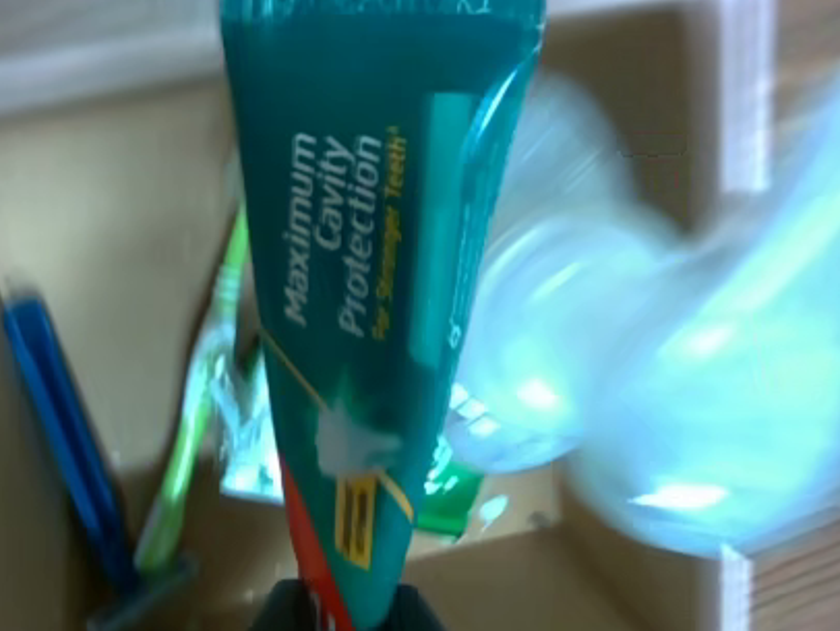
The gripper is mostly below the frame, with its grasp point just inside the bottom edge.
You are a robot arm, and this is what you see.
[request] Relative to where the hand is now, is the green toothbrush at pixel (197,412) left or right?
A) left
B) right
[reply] A
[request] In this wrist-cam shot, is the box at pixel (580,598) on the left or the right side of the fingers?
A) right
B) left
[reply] A
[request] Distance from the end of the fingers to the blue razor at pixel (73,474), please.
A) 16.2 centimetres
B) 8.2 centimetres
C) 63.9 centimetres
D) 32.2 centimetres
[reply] A
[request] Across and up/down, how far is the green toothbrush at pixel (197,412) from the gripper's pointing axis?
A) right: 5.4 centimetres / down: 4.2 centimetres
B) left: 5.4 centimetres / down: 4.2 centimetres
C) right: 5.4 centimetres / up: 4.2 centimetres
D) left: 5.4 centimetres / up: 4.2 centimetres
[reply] B
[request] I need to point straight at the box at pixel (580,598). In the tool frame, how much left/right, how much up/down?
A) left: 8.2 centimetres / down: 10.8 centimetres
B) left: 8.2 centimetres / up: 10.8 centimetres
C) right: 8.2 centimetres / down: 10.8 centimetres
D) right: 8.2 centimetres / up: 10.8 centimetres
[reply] C
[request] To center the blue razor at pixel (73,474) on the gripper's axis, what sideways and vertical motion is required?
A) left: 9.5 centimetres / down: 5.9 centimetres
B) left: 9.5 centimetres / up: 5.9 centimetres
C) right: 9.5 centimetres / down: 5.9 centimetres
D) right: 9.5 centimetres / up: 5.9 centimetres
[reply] A
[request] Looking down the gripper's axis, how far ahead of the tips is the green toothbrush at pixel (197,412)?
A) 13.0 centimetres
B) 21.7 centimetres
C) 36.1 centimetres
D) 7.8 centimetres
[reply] A
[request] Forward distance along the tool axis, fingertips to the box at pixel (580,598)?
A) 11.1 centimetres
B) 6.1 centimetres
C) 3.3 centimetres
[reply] A
